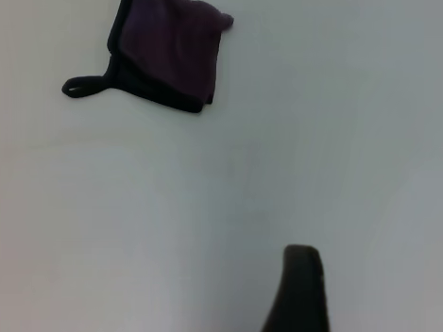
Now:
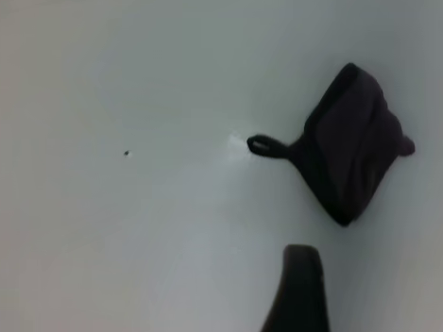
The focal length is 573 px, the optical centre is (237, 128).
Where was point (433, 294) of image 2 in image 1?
[300, 159]
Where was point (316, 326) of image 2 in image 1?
on the gripper
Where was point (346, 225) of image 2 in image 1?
[200, 111]
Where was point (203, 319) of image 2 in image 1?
[73, 245]
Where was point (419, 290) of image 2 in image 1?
[287, 159]
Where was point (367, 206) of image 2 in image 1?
[216, 94]
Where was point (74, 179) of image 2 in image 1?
out of view
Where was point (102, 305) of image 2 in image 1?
out of view
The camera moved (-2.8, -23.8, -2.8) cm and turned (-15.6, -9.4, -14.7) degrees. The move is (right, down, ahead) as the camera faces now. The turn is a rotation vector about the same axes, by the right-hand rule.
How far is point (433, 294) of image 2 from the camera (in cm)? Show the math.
Same point in image 1: (300, 159)
Lens distortion: small
Corrected for the turn = (300, 159) rotated by (15.6, 9.4, 14.7) degrees = (410, 29)
Shift in y = 29 - 294 = -265 px
Pixels from centre = 29 - 128 = -99 px
Depth = (focal length * move down - pixels from centre * move ahead) / shift = (573 * (-23.8) - (-99) * (-2.8)) / (-265) = (-13637.4 - 277.2) / (-265) = -13914.6 / (-265) = 52.5 cm
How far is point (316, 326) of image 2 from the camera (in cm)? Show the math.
Same point in image 1: it moves with the camera, so can't triangulate
Depth by eye ≈ 9.5 cm
